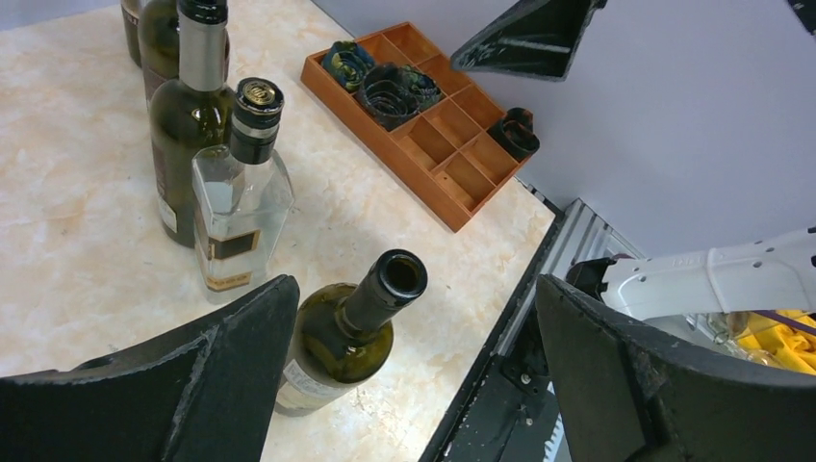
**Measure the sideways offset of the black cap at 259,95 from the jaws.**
0.094 metres left

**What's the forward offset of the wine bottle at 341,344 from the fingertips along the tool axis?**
About 0.039 metres

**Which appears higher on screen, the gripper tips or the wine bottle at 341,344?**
The gripper tips

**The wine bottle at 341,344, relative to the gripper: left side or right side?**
Left

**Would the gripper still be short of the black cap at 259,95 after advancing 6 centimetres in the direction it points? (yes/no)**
Yes

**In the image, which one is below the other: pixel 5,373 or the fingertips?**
Pixel 5,373

